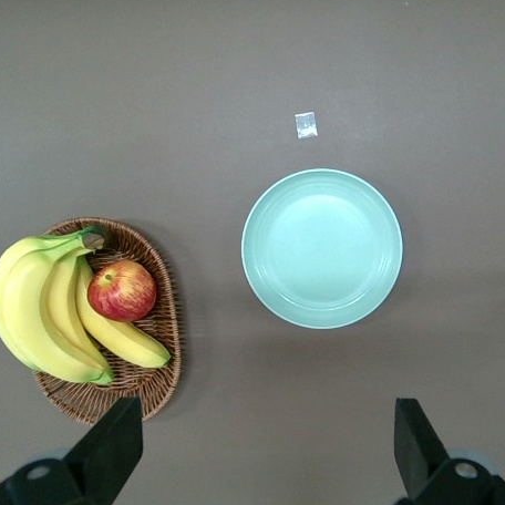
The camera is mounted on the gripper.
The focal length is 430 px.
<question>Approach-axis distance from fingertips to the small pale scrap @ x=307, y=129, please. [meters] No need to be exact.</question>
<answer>About 0.39 meters along the axis.</answer>
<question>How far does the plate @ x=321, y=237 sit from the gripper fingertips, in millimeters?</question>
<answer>Around 389 millimeters to the plate @ x=321, y=237.</answer>
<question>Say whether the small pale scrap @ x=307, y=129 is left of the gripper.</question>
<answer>no</answer>
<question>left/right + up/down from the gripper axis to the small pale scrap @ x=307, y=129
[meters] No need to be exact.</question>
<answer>It's 0.02 meters to the right and 0.17 meters up.</answer>
